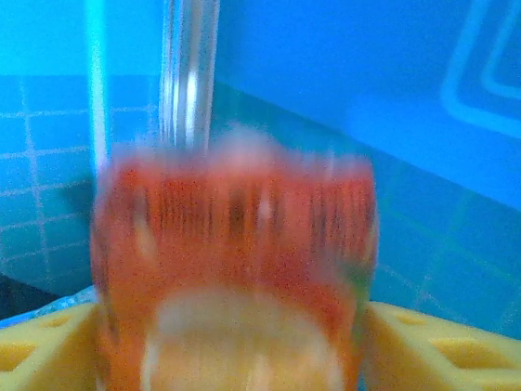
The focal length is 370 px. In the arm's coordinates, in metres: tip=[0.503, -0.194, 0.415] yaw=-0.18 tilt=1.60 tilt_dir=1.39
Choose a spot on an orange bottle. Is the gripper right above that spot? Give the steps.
Orange bottle: at (233, 257)
Going straight down, the gripper lands at: (230, 321)
Offset right in the image ≈ -0.003 m
Offset up in the image ≈ -0.012 m (measured in the arm's xy plane; from this camera angle, the point appears above the landing spot)
Image right, in the arm's axes = (cos(yaw), sin(yaw)) = (cos(-0.18), sin(-0.18)) = (0.984, -0.179)
Image up, in the arm's axes = (-sin(yaw), cos(yaw)) = (0.179, 0.984)
Move = offset right * image right + offset up * image up = -0.003 * (0.984, -0.179) + (-0.012) * (0.179, 0.984) = (-0.005, -0.011) m
Goal = tip + move = (0.503, -0.194) + (-0.005, -0.011) = (0.498, -0.205) m
Distance to move = sqrt((-0.005)^2 + (-0.011)^2) = 0.012 m
Lined up (within 0.02 m)? 0.012 < 0.02, so yes
